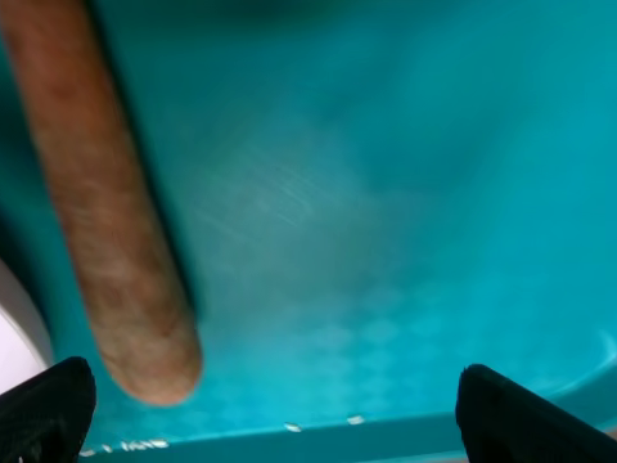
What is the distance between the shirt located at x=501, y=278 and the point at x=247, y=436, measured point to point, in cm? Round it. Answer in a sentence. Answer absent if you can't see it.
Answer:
absent
Please verify whether the lens is less than 4.5 cm from the brown sausage located at x=109, y=220. Answer absent if you can't see it.
Answer:
Nope
What distance is the point at x=566, y=198 from the camera at, in cm? Round it. Answer in a sentence.
Answer:
From where the picture was taken, the point at x=566, y=198 is about 13 cm away.
